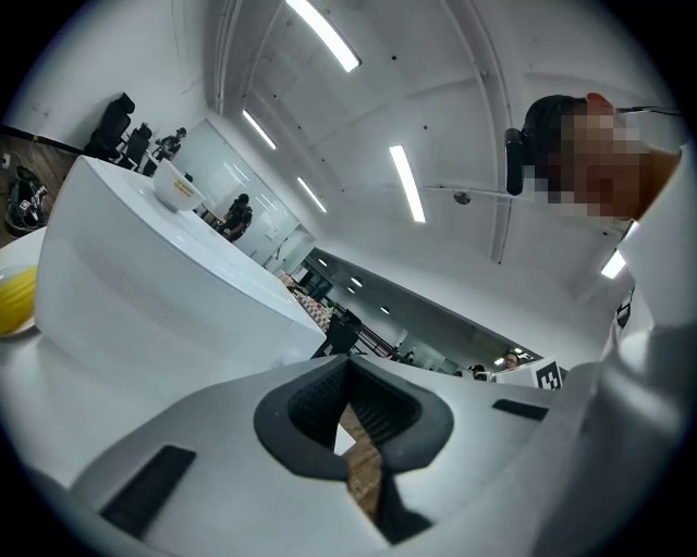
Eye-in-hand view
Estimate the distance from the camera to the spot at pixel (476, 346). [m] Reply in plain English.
I'd say 4.06 m.
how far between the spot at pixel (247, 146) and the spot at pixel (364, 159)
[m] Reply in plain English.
About 3.44 m.
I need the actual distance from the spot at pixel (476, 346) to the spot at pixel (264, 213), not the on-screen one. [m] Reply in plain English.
That's roughly 7.69 m.
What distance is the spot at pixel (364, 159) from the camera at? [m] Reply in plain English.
I'd say 3.12 m.
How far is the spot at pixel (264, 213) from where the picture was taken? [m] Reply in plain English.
Estimated at 4.52 m.
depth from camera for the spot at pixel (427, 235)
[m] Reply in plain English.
It's about 3.65 m away.
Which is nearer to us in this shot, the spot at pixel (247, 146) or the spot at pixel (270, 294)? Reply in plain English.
The spot at pixel (270, 294).
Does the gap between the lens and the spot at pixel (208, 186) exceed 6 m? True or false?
False.
